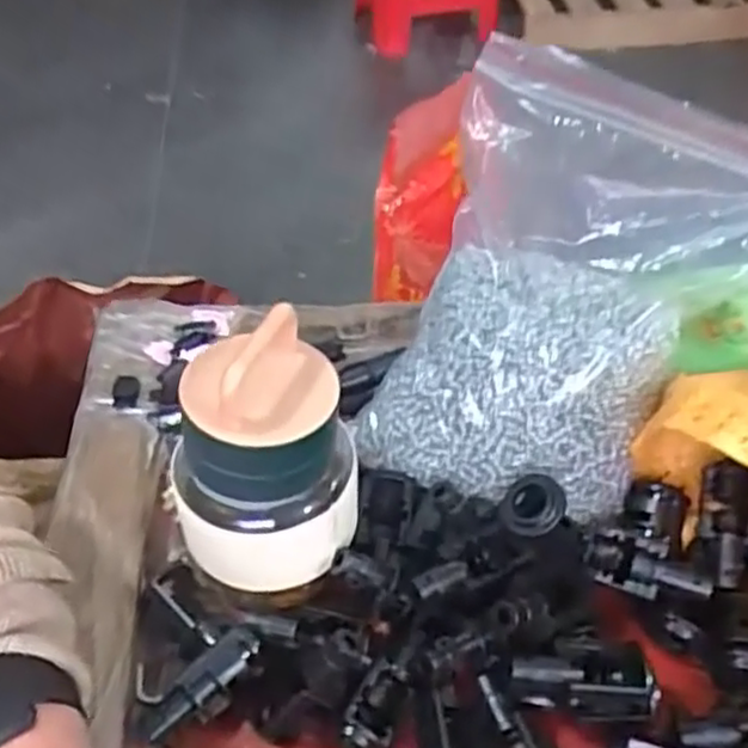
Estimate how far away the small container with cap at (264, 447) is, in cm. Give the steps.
Endpoints: (277, 303), (277, 592)
Physical span: about 11.8 cm
Span in the image = 592 - 303 = 289 px
Focal length: about 800 px
Distance = focal length * physical span / span in the image = 800 * 11.8 / 289 = 32.7 cm
